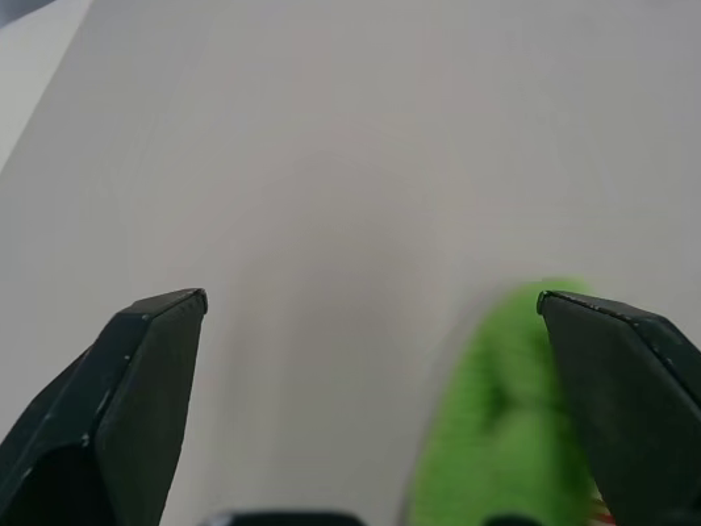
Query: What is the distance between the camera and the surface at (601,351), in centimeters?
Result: 8.3
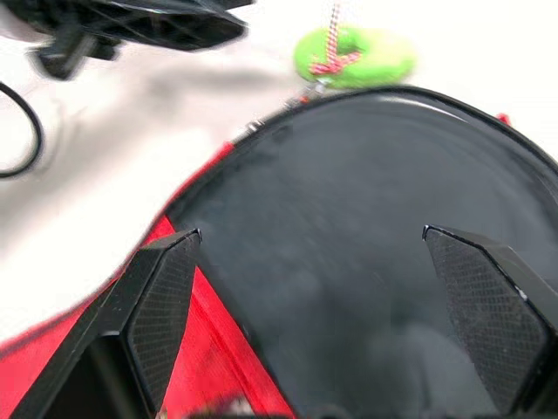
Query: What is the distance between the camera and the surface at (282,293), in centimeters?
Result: 16.5
